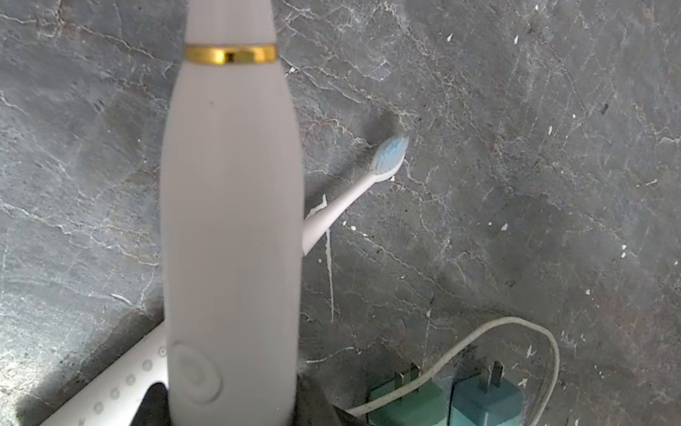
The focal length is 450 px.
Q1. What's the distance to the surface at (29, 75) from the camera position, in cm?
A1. Close to 13.7 centimetres.

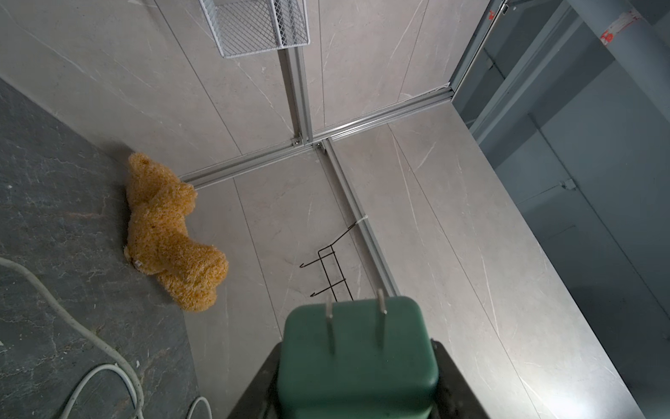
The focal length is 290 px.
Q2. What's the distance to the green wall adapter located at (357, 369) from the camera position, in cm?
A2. Close to 7.7 centimetres.

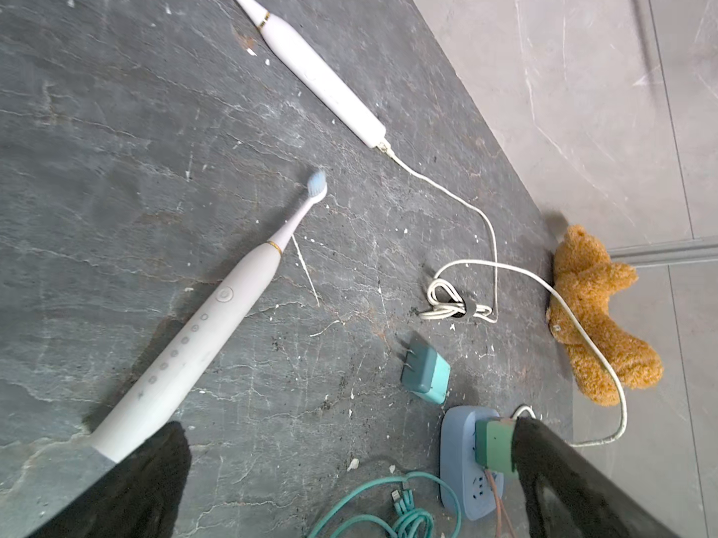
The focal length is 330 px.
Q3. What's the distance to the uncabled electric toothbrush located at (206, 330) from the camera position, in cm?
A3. Close to 19.0 centimetres.

